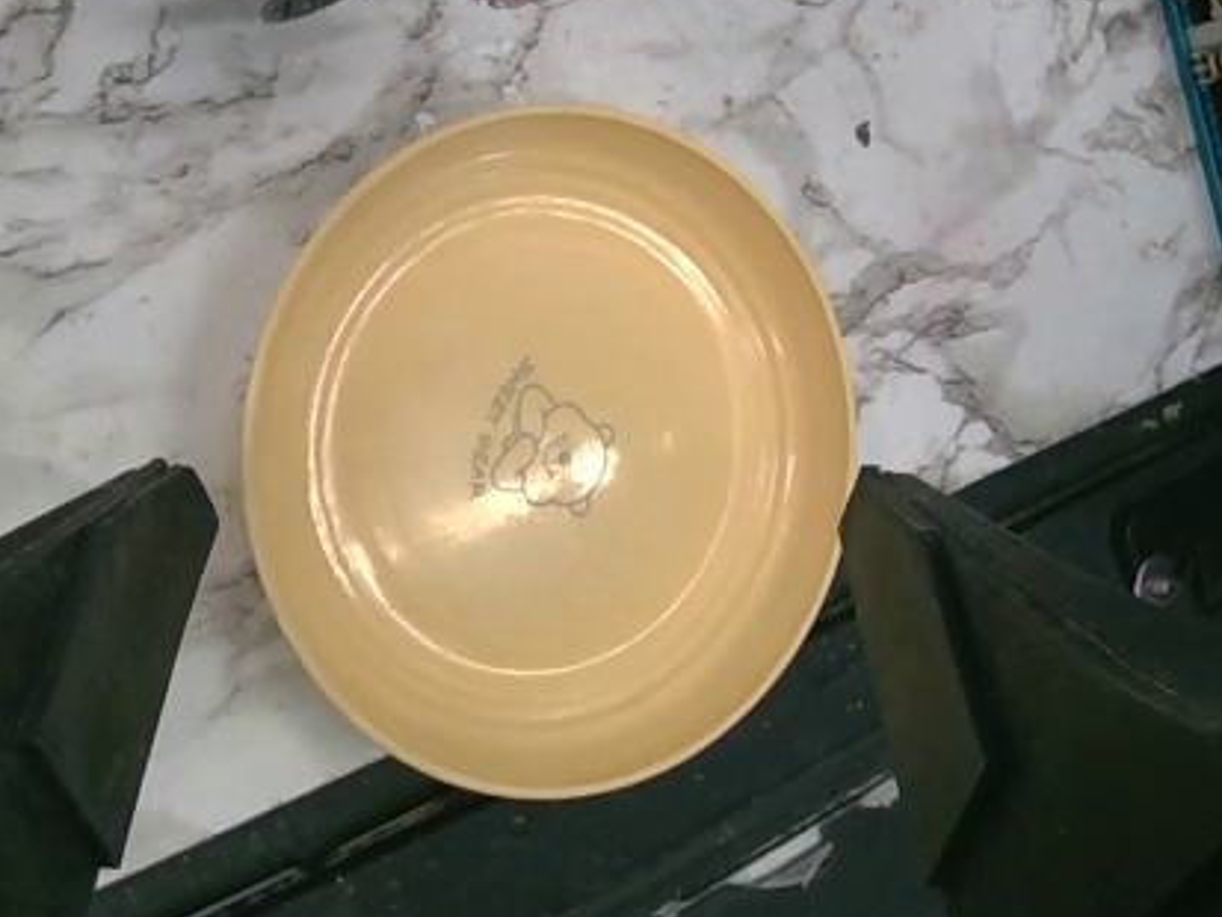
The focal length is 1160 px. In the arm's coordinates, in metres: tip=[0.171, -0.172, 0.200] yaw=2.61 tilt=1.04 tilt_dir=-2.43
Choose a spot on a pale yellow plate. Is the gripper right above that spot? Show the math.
Pale yellow plate: at (548, 451)
Spot straight below the gripper: (239, 473)
Error right in the image ~ 0.098 m
Error up in the image ~ 0.004 m
Image right, in the arm's axes = (cos(yaw), sin(yaw)) = (cos(2.61), sin(2.61)) = (-0.862, 0.507)
Image up, in the arm's axes = (-sin(yaw), cos(yaw)) = (-0.507, -0.862)
Move = error right * image right + error up * image up = 0.098 * (-0.862, 0.507) + 0.004 * (-0.507, -0.862) = (-0.087, 0.046) m
New position = tip + move = (0.171, -0.172) + (-0.087, 0.046) = (0.084, -0.126) m
Length of the move = sqrt((-0.087)**2 + 0.046**2) = 0.098 m
Lined up (within 0.02 m)? 0.098 >= 0.02, so no
